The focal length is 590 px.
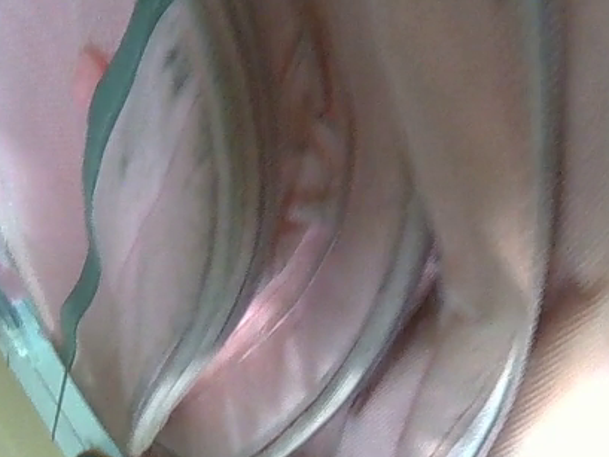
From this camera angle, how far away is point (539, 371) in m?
0.122

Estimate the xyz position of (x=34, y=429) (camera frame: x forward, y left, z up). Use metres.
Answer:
(0.723, 0.332, -0.248)

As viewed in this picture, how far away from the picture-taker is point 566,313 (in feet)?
0.397

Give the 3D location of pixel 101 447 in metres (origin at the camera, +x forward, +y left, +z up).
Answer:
(0.520, 0.181, -0.196)

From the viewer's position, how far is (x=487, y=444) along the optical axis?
0.403 feet

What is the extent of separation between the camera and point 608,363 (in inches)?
4.89

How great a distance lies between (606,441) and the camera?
138 millimetres

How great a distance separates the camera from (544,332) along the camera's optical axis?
12.2cm

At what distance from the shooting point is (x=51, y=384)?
569 mm

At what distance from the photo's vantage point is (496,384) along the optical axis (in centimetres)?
11.9

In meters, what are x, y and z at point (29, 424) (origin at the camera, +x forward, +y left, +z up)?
(0.723, 0.339, -0.243)

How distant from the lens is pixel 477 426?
12.2 centimetres
